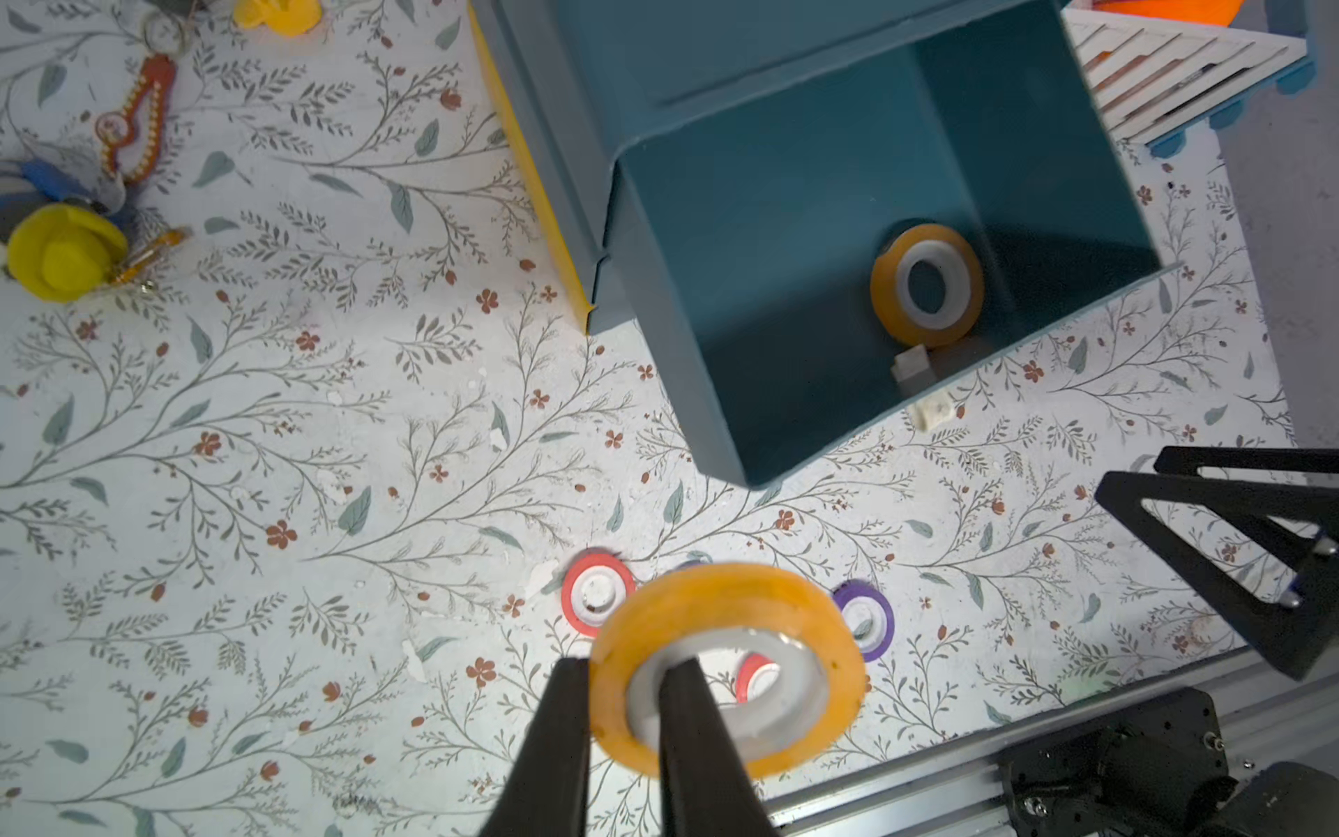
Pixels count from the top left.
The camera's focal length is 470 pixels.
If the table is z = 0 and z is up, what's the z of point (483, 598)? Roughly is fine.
0 cm.
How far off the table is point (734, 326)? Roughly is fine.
15 cm.
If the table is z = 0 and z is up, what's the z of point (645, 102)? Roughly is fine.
22 cm.
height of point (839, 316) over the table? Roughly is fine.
15 cm.
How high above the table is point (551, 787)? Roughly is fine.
29 cm.
